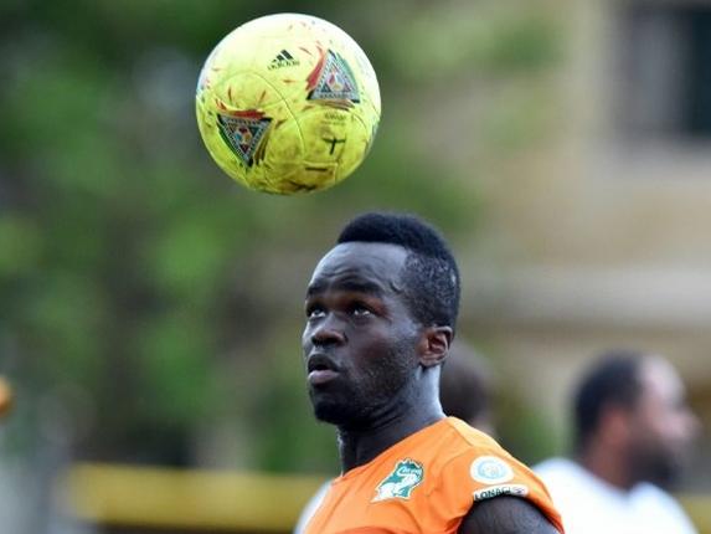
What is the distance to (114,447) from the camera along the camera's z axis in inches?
1369

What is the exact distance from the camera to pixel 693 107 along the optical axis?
3933cm

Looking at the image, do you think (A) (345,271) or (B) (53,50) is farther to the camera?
(B) (53,50)

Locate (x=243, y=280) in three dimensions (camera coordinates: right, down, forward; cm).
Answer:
(-88, 10, 3818)

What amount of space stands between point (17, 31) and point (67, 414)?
2.94 metres

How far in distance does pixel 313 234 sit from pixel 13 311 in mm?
6116

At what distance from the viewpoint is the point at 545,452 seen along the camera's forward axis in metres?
32.9

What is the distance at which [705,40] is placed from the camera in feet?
129

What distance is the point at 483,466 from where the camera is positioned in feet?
35.9

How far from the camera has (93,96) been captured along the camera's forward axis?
32.3 metres

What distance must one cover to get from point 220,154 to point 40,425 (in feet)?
72.5

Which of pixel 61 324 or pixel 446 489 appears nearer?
pixel 446 489

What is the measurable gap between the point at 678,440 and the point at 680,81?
69.1 ft

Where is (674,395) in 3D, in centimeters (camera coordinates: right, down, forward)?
(122, 49, 1868)

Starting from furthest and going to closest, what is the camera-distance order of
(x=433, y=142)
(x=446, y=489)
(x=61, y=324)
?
1. (x=433, y=142)
2. (x=61, y=324)
3. (x=446, y=489)

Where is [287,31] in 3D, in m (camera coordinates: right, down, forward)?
(-0.17, -0.58, 12.01)

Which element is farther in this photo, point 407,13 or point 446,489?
point 407,13

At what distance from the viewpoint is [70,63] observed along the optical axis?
32.8m

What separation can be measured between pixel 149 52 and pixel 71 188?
1720mm

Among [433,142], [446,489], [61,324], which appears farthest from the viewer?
[433,142]

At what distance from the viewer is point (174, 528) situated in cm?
2917

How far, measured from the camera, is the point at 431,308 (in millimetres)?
11532

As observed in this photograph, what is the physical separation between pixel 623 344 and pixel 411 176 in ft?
18.4
